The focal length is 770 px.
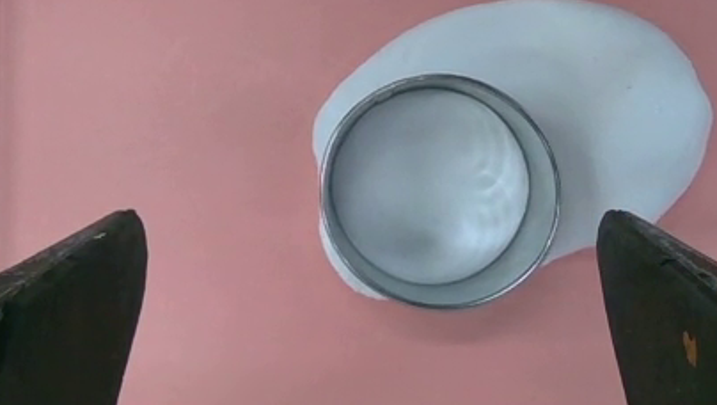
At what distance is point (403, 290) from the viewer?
0.25 meters

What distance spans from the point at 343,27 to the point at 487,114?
0.185ft

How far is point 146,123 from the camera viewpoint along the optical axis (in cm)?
25.8

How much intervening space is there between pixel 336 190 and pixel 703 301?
0.542 feet

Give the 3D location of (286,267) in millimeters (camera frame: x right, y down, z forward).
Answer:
(-24, 21, 262)

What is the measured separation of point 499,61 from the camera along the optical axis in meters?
0.25

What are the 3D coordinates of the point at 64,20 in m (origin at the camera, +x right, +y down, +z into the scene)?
(-0.098, -0.061, 0.255)

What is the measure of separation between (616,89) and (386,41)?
0.253 feet

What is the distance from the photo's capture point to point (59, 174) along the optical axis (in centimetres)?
26.0

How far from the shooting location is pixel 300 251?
0.26 meters

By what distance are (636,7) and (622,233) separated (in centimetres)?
15.0

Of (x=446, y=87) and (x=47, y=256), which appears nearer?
(x=47, y=256)

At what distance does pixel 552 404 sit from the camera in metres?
0.27

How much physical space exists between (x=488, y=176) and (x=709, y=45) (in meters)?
0.09

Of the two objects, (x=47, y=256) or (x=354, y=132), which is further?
(x=354, y=132)

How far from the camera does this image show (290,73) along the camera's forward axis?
0.26 meters

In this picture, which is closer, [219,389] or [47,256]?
[47,256]

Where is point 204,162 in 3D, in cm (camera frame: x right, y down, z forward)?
(-5.1, -1.4, 25.9)

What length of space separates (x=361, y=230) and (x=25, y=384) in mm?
161

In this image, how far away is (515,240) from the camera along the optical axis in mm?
254

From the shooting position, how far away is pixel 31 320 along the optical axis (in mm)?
103
